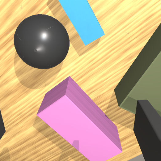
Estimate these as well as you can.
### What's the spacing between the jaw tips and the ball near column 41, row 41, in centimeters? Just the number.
10.7

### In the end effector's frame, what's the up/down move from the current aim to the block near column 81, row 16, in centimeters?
4.7 up

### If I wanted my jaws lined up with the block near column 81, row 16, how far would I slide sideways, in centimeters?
0.5 right

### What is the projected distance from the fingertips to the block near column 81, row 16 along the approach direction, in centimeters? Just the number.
13.7

